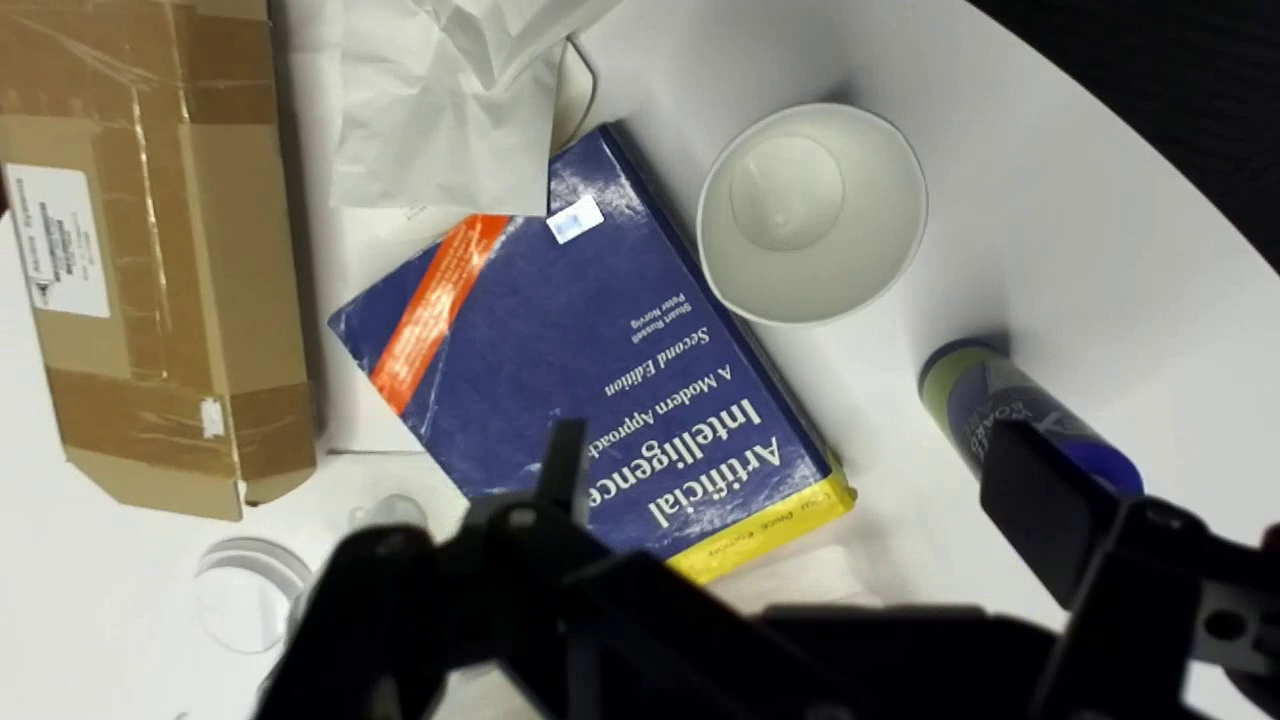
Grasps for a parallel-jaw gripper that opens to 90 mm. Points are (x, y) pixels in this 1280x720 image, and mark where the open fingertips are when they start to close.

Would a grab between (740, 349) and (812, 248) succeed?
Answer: Yes

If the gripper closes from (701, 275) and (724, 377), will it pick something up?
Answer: No

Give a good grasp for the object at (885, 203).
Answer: [[655, 189], [764, 235]]

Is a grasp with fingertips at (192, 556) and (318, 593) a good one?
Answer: Yes

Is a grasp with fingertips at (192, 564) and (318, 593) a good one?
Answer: Yes

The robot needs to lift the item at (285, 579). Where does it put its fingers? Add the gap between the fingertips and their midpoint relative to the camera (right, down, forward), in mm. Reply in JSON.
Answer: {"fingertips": [[195, 548], [302, 629]], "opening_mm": 90, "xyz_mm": [-272, 156, 505]}

